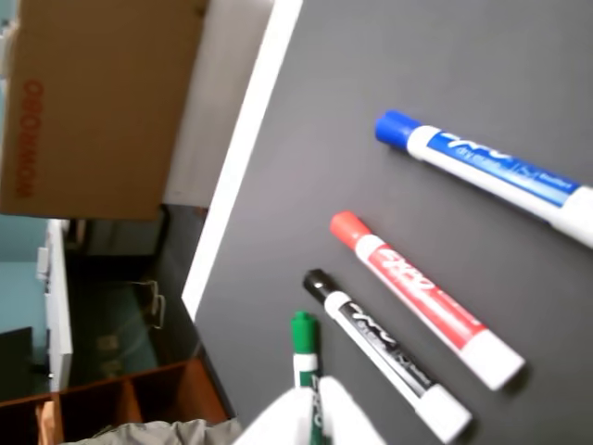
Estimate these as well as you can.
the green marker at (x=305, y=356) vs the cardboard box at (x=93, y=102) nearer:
the green marker
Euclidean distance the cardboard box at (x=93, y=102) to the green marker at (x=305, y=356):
49.2 cm
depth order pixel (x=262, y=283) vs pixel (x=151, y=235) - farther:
pixel (x=151, y=235)
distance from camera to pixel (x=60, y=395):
157.8 cm
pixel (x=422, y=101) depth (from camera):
18.8 cm
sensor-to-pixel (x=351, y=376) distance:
21.5 cm
